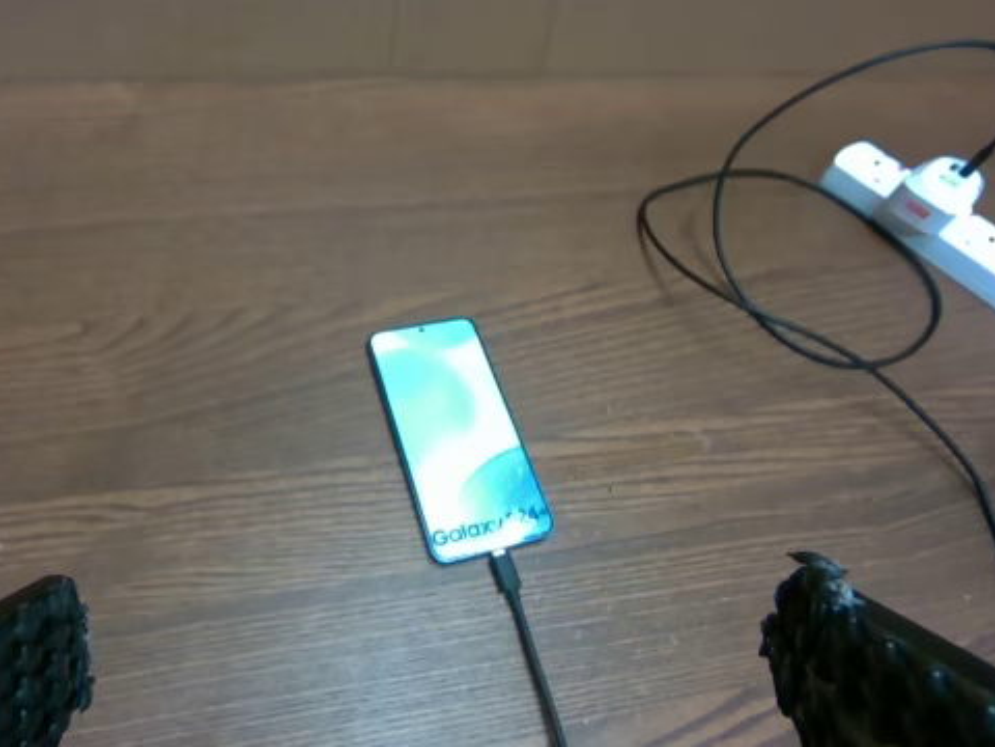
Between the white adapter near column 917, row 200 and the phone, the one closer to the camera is the phone.
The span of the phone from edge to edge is 74 mm.
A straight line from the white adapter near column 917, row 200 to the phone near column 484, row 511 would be 448 mm long.
